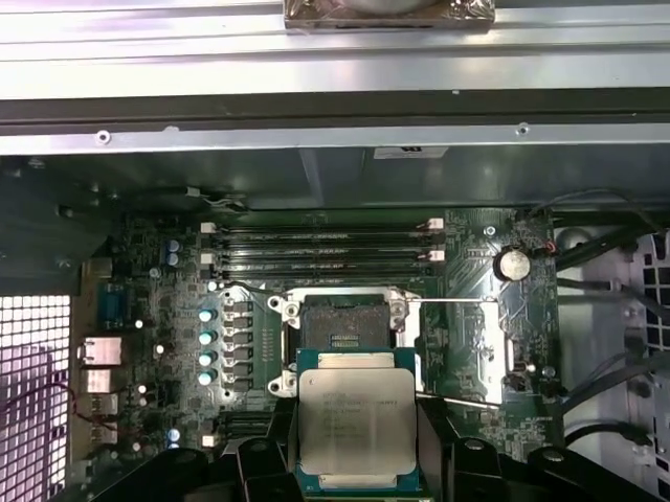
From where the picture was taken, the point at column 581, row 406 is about 28.3cm away.
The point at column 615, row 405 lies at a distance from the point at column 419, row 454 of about 21.5cm.
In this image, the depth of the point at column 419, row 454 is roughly 14.7cm.
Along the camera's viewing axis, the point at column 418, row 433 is 15.0cm out.
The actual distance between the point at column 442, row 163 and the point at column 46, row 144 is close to 15.6cm.
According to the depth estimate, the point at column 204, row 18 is 31.7cm from the camera.
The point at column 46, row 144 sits 13.7cm from the camera.
